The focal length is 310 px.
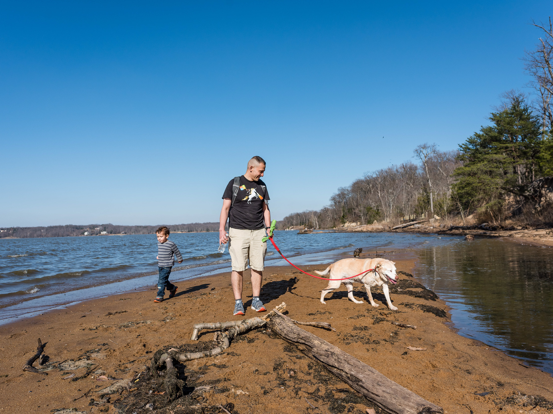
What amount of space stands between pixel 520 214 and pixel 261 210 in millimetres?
33410

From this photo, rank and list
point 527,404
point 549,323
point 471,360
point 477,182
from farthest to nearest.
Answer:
point 477,182 > point 549,323 > point 471,360 > point 527,404

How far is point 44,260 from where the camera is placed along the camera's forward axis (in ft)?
64.2

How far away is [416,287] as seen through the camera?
23.9 ft

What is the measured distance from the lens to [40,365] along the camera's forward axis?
371 cm

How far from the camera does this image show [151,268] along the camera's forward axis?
51.4ft

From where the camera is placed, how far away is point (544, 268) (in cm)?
941

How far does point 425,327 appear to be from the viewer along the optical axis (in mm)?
4716

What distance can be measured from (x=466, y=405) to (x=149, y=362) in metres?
3.23

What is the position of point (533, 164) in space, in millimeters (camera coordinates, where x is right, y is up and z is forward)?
(25598, 4221, 30349)

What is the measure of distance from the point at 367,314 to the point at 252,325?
2160 mm

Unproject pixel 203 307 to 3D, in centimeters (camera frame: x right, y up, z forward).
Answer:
(-146, -202, 613)

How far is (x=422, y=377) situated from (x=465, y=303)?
3.83 metres

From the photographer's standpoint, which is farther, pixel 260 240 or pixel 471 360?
pixel 260 240

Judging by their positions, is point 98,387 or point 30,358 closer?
point 98,387

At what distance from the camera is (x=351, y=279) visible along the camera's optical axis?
598cm

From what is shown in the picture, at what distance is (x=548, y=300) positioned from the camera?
19.5 feet

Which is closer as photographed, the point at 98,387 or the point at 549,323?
the point at 98,387

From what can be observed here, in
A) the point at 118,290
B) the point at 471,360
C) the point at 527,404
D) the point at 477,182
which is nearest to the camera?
the point at 527,404

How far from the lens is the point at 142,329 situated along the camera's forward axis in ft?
16.2

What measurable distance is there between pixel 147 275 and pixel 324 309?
10088 millimetres

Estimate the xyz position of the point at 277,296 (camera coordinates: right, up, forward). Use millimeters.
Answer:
(15, -2018, 6882)

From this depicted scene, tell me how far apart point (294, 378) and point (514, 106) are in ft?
136
